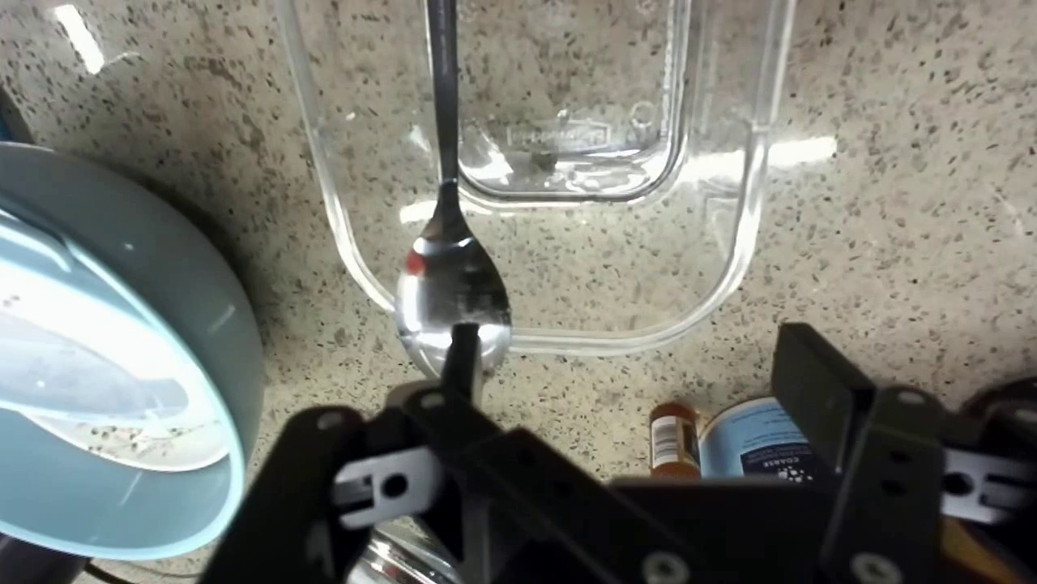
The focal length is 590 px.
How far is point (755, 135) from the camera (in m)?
0.234
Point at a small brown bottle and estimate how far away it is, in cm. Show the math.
Pixel: (671, 418)
Opposite edges: (650, 439), (697, 439)
Span in pixels = 697 - 650 = 47 px
True span ≈ 2.3 cm
Distance = focal length × true span / span in pixels = 590 × 2.3 / 47 = 28.9 cm
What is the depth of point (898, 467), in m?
0.092
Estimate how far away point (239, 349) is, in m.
0.253
